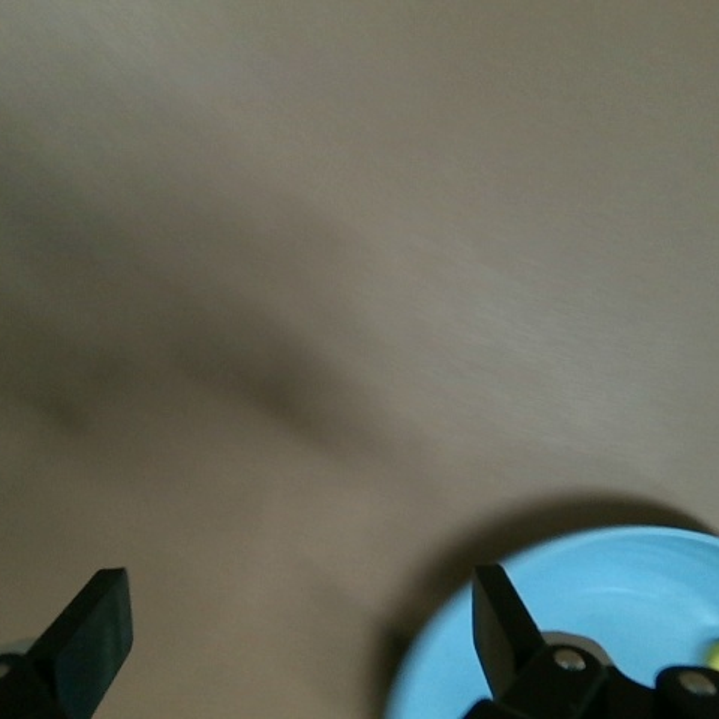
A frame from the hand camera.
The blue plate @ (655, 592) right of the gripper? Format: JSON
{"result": true}

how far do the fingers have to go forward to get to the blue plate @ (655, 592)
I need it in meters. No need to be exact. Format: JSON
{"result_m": 0.08}

